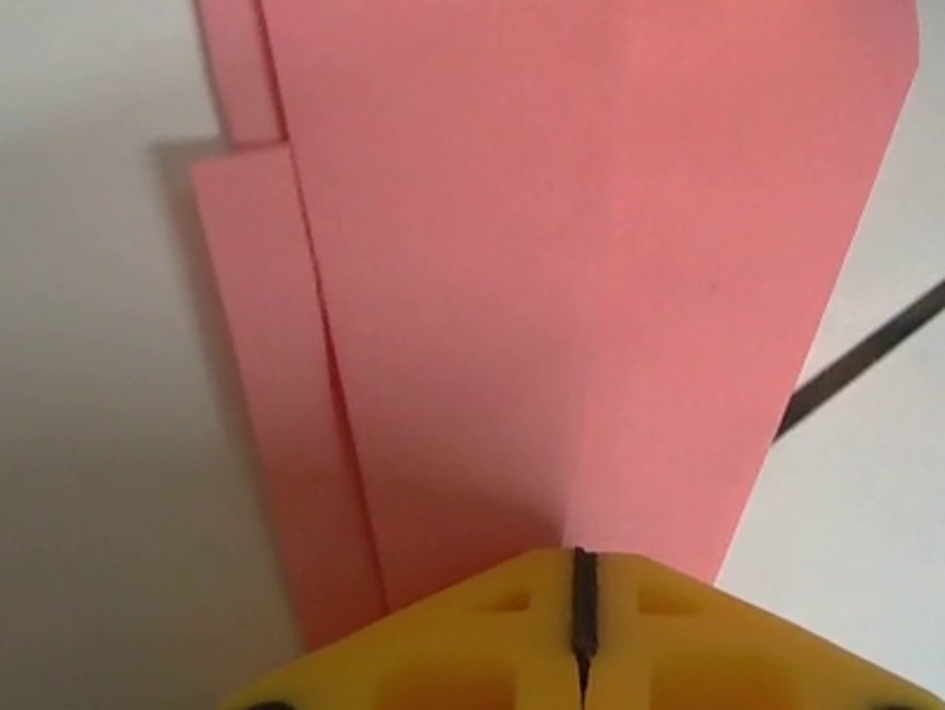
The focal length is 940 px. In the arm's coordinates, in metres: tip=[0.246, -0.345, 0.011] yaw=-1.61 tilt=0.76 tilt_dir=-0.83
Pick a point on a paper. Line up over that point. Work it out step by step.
Paper: at (576, 163)
Going straight down, the gripper lands at: (560, 591)
Error right in the image ≈ 0.001 m
Error up in the image ≈ 0.045 m
Image right, in the arm's axes = (cos(yaw), sin(yaw)) = (cos(-1.61), sin(-1.61)) = (-0.039, -0.999)
Image up, in the arm's axes = (-sin(yaw), cos(yaw)) = (0.999, -0.039)
Move = error right × image right + error up × image up = 0.001 × (-0.039, -0.999) + 0.045 × (0.999, -0.039) = (0.045, -0.003) m
Target = tip + move = (0.246, -0.345) + (0.045, -0.003) = (0.291, -0.348) m
Distance to move = √(0.045² + (-0.003)²) = 0.045 m
Lined up to begin with (within 0.02 m)? 0.045 ≥ 0.02, so no
